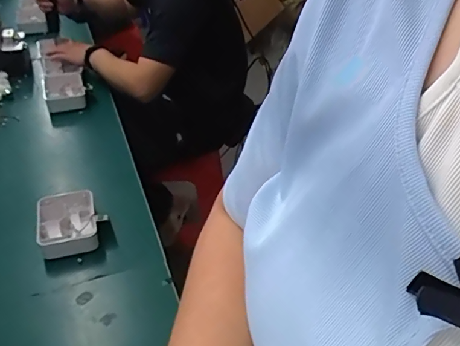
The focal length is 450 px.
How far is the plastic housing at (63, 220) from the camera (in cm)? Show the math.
Edge pixels: (67, 192), (67, 256)
Actual span ≈ 11.7 cm
Span in pixels = 256 - 192 = 64 px
Depth = focal length × actual span / span in pixels = 450 × 11.7 / 64 = 82.3 cm
